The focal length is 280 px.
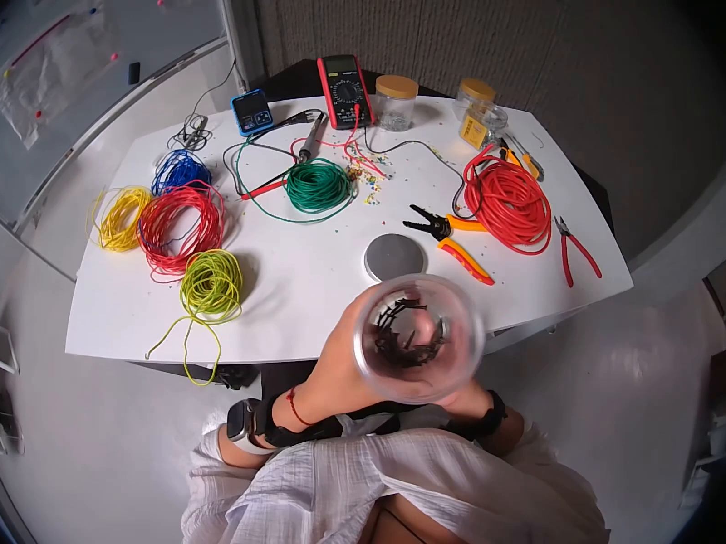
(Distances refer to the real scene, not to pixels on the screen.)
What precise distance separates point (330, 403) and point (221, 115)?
2.246ft

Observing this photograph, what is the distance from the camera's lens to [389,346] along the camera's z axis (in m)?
0.30

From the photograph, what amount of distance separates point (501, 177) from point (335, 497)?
0.52 meters

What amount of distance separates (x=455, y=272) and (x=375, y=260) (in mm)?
118

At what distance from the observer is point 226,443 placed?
254mm

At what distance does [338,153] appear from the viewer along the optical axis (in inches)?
19.30

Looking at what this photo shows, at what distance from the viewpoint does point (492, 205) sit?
412mm

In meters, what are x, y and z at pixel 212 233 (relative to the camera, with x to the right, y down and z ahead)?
(-0.229, -0.059, 0.379)

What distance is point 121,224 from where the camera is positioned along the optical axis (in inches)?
15.44

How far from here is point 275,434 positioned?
242 millimetres

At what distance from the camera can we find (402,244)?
40.1 cm

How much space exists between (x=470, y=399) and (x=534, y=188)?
0.40 m

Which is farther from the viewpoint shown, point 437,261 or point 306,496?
point 437,261

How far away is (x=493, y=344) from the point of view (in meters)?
0.96

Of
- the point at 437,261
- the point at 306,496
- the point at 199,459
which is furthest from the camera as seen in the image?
the point at 437,261

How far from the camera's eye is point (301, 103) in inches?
22.09

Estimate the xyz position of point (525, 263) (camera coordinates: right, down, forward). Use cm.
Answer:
(27.3, -1.3, 40.8)

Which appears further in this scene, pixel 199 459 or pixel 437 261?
pixel 437 261

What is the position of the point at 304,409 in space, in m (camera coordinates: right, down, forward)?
(-0.054, 0.132, 0.239)

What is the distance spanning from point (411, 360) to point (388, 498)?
153 mm

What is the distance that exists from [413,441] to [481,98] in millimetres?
674

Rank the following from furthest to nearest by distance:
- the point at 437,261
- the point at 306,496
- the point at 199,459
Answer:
the point at 437,261
the point at 199,459
the point at 306,496
